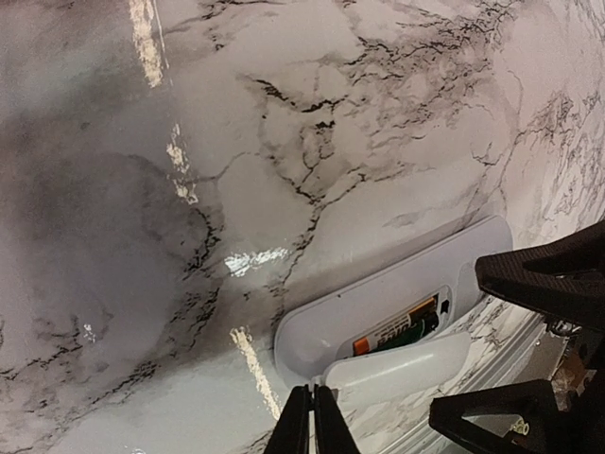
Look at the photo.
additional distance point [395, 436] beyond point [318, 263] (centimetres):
9.1
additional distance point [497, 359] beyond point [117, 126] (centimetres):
19.6
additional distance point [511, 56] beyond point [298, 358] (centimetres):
3.2
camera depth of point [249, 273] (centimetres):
10.1
